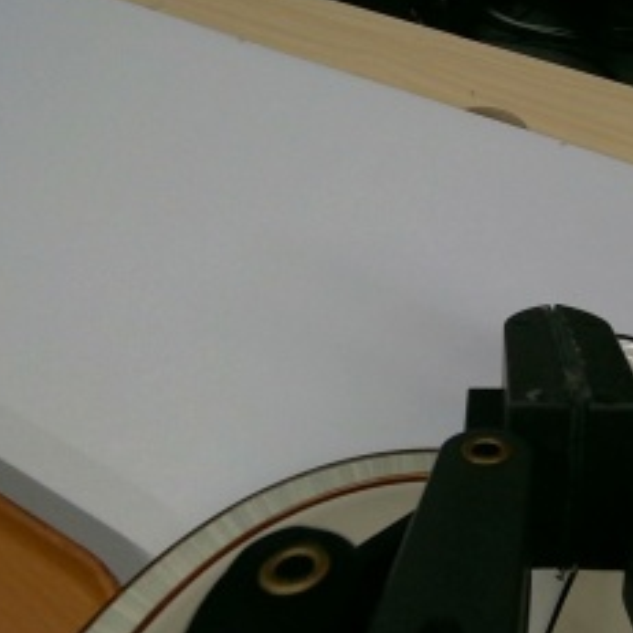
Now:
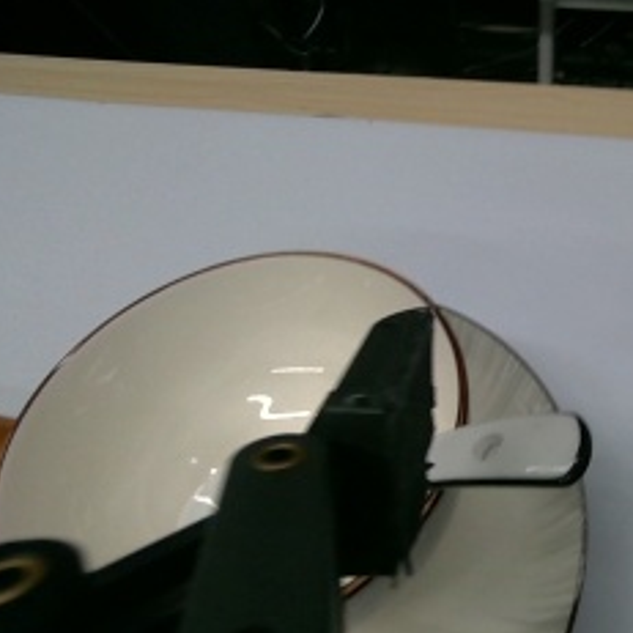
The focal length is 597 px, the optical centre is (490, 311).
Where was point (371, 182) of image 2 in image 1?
[553, 238]
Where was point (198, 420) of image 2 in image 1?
out of view
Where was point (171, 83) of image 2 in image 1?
[317, 22]
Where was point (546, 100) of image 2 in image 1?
out of view
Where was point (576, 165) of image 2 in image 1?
out of view
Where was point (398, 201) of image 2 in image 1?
[587, 280]
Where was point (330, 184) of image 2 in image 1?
[499, 229]
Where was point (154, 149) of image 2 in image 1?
[287, 119]
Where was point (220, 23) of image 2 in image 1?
out of view
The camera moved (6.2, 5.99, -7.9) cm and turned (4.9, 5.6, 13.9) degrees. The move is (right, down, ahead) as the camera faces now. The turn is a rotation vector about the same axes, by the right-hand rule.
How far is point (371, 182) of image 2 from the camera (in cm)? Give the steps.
In image 1: (553, 238)
Lens distortion: small
Without the rotation = (553, 238) rotated by (-4.9, -5.6, -13.9) degrees = (482, 283)
Parallax in x = 482 - 371 = 111 px
Pixels from centre = 482 - 490 = -8 px
Depth = (focal length * move right - pixels from centre * move ahead) / parallax = (597 * 6.2 - (-8) * (-7.9)) / 111 = (3701.4 - 63.2) / 111 = 3638.2 / 111 = 32.8 cm
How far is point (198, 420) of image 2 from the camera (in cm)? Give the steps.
In image 1: out of view, so can't triangulate
Estimated depth ≈ 18.0 cm
